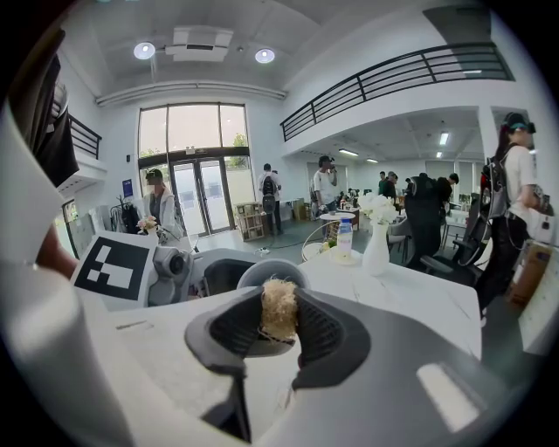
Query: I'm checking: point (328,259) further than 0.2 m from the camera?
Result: Yes
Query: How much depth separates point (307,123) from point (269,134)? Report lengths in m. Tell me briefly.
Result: My estimate is 0.75 m.
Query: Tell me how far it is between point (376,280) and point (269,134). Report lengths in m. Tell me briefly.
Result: They're about 4.95 m apart.
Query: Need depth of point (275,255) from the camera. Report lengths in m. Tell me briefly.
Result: Looks like 2.40 m.
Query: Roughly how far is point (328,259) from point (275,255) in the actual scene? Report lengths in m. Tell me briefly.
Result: I get 1.89 m.
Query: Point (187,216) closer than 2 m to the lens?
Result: No
